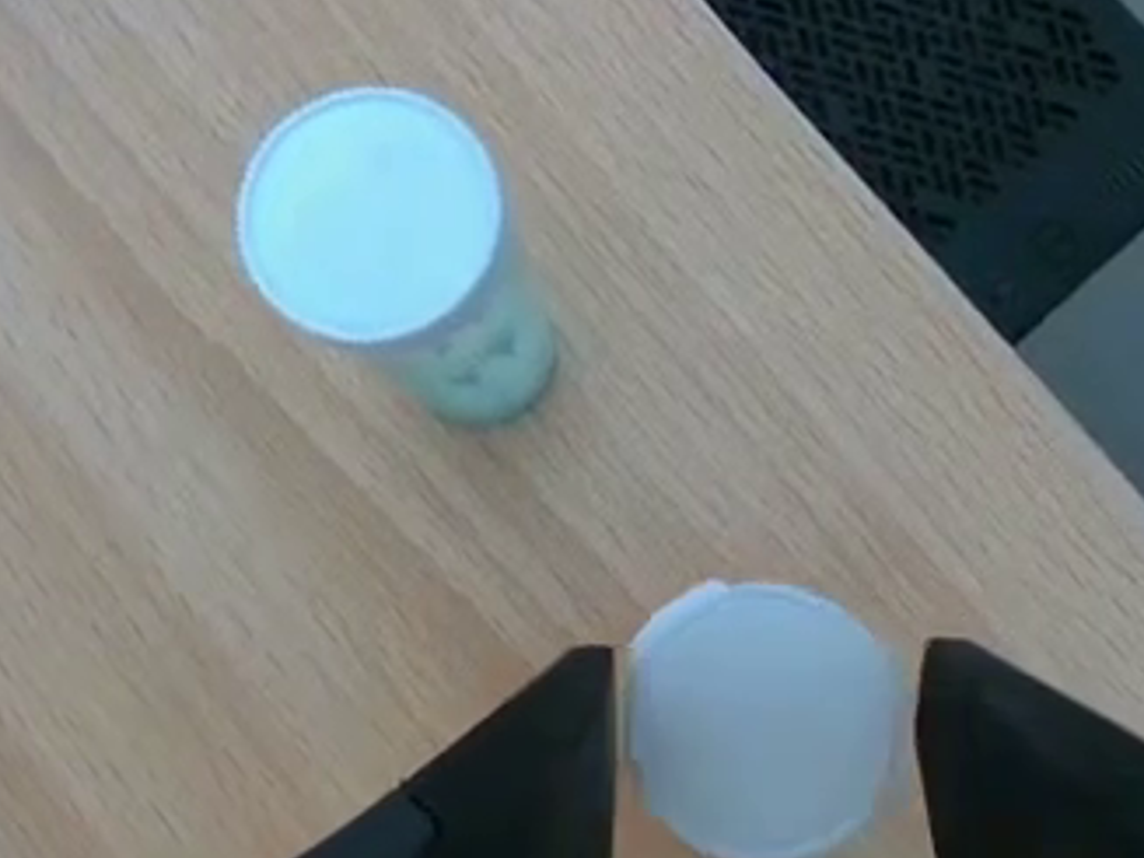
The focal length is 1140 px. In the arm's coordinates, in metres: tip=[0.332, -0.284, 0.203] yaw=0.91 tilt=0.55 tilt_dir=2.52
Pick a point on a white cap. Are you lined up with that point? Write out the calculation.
White cap: pixel (753, 723)
Going straight down, the gripper lands at: (776, 691)
Gap right in the picture ≈ -0.003 m
Gap up in the picture ≈ -0.003 m
Picture right, in the arm's axes = (cos(yaw), sin(yaw)) = (cos(0.91), sin(0.91)) = (0.614, 0.790)
Picture up, in the arm's axes = (-sin(yaw), cos(yaw)) = (-0.790, 0.614)
Move = gap right × picture right + gap up × picture up = -0.003 × (0.614, 0.790) + (-0.003) × (-0.790, 0.614) = (0.001, -0.004) m
New position = tip + move = (0.332, -0.284) + (0.001, -0.004) = (0.333, -0.288) m
Distance to move = √(0.001² + (-0.004)²) = 0.004 m
Lined up (within 0.02 m)? 0.004 < 0.02, so yes
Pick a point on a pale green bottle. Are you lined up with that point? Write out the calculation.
Pale green bottle: pixel (390, 232)
Going straight down, the gripper lands at: (776, 691)
Gap right in the picture ≈ -0.037 m
Gap up in the picture ≈ 0.043 m
Picture right, in the arm's axes = (cos(yaw), sin(yaw)) = (cos(0.91), sin(0.91)) = (0.614, 0.790)
Picture up, in the arm's axes = (-sin(yaw), cos(yaw)) = (-0.790, 0.614)
Move = gap right × picture right + gap up × picture up = -0.037 × (0.614, 0.790) + 0.043 × (-0.790, 0.614) = (-0.057, -0.003) m
New position = tip + move = (0.332, -0.284) + (-0.057, -0.003) = (0.275, -0.287) m
Distance to move = √((-0.057)² + (-0.003)²) = 0.057 m
Lined up (within 0.02 m)? 0.057 ≥ 0.02, so no
